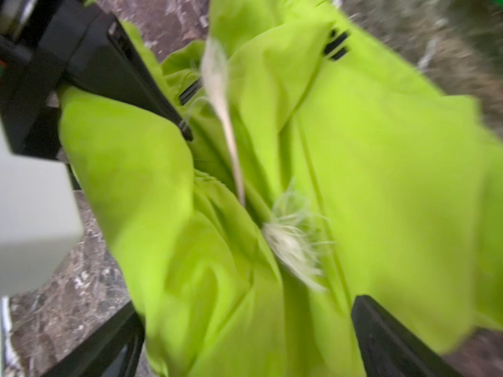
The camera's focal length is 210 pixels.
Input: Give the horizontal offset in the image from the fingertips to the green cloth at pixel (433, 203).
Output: right by 11.8 cm
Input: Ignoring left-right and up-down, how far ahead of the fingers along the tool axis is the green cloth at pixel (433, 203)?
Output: 5.6 cm
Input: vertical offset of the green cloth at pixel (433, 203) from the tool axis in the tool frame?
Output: up by 1.9 cm
